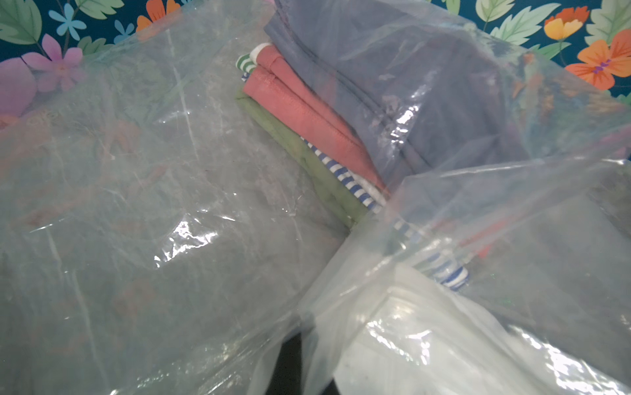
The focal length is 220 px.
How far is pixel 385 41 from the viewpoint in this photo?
155mm

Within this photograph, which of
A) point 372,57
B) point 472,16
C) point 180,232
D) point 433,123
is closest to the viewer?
point 433,123

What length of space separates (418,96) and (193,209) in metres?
0.188

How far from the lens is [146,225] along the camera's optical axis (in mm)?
176

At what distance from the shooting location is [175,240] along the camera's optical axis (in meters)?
0.175

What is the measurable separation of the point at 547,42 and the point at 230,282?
488mm

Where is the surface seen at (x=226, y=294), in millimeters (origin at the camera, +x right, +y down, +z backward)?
(-60, 68, -163)

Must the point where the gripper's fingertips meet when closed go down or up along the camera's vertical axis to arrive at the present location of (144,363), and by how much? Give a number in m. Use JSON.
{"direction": "down", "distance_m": 0.048}

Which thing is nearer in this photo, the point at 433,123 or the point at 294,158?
the point at 433,123

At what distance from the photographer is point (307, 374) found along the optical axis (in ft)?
0.208

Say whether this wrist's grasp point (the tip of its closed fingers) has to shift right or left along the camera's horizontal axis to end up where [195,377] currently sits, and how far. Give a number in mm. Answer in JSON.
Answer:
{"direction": "left", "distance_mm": 72}

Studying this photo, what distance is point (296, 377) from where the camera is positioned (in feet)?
0.206

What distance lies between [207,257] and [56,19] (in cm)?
31.8

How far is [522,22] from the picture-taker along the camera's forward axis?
11.87 inches

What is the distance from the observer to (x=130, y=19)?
29.0 cm

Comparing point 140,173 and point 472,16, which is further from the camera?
point 472,16

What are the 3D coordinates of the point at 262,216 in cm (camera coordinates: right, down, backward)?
(-4.1, 1.6, -19.5)

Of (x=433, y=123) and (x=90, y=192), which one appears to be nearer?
(x=433, y=123)

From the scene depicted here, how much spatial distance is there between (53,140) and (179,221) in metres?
0.141

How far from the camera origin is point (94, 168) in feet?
0.627

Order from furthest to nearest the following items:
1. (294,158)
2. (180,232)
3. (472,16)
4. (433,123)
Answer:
(472,16) → (294,158) → (180,232) → (433,123)

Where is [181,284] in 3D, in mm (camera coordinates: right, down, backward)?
(-93, 60, -162)

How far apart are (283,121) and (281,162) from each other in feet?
0.121

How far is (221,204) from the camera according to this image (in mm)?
194

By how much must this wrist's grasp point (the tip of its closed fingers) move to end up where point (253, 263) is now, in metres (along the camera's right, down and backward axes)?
(-0.044, -0.001, -0.081)

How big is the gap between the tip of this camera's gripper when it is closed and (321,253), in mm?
93

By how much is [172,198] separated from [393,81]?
0.194 metres
